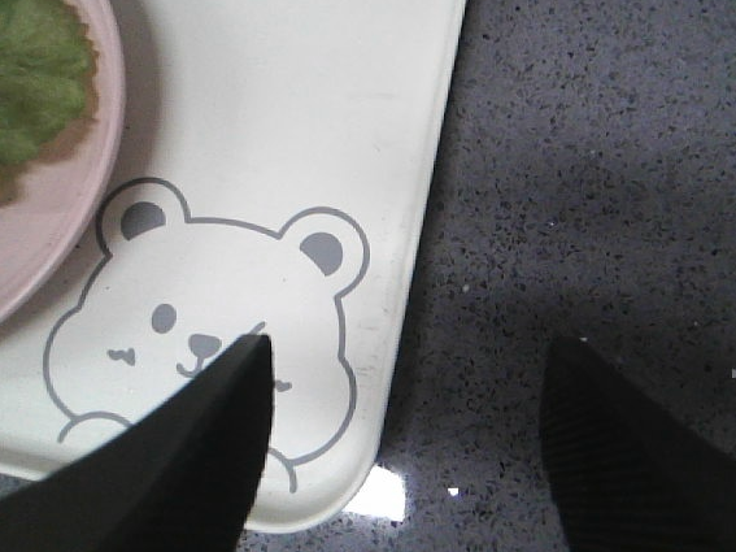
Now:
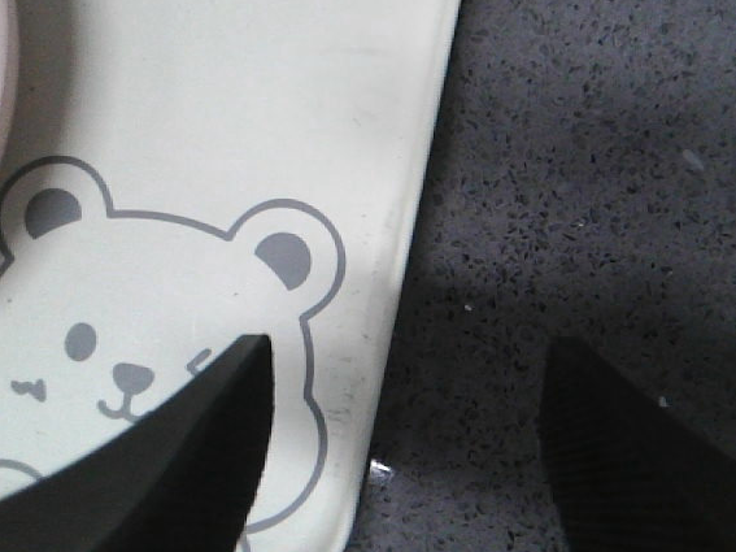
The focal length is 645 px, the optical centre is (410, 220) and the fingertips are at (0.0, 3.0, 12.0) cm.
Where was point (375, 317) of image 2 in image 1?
[393, 295]
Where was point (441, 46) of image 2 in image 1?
[441, 91]
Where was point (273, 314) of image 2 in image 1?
[313, 295]
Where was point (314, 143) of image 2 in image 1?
[345, 164]
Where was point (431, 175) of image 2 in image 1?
[435, 188]
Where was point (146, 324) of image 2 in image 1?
[214, 303]
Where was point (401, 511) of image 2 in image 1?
[415, 447]
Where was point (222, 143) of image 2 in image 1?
[274, 165]
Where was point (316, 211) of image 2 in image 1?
[346, 215]
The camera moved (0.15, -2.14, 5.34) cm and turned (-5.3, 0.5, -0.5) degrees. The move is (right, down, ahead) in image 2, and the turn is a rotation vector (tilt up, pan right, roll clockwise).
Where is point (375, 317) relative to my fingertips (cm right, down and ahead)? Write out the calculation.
In image 1: (393, 295)
Lens distortion: small
Without the rotation = (393, 295) rotated by (5.3, -0.5, 0.5) degrees = (387, 235)
Shift in y = 235 - 317 = -82 px
Pixels from centre = 235 - 220 = 15 px
Depth = (focal length · move down - pixels from centre · move ahead) / shift = (645 · (-2.14) - 15 · 5.34) / (-82) = (-1380.3 - 80.1) / (-82) = -1460.4 / (-82) = 17.8 cm
Right of the camera = (x - centre x) · depth / focal length = (375 - 410) · 17.8 / 645 = -1.0 cm
Down from the camera = (y - centre y) · depth / focal length = (317 - 220) · 17.8 / 645 = 2.7 cm
From the fingertips = (right, down, depth) - fingertips = (-1.0, 2.7, 17.8) - (0.0, 3.0, 12.0) = (-1.0, -0.3, 5.8) cm
Would closing now pinch that exact spot? no
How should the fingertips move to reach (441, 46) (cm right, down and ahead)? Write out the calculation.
In image 1: (441, 91)
Lens distortion: small
Without the rotation = (441, 91) rotated by (5.3, -0.5, 0.5) degrees = (437, 28)
Shift in y = 28 - 46 = -18 px
Pixels from centre = 28 - 220 = -192 px
Depth = (focal length · move down - pixels from centre · move ahead) / shift = (645 · (-2.14) - (-192) · 5.34) / (-18) = (-1380.3 - (-1025.28)) / (-18) = -355.02 / (-18) = 19.7 cm
Right of the camera = (x - centre x) · depth / focal length = (441 - 410) · 19.7 / 645 = 0.9 cm
Down from the camera = (y - centre y) · depth / focal length = (46 - 220) · 19.7 / 645 = -5.3 cm
From the fingertips = (right, down, depth) - fingertips = (0.9, -5.3, 19.7) - (0.0, 3.0, 12.0) = (0.9, -8.3, 7.7) cm
Would closing now pinch that exact spot? no
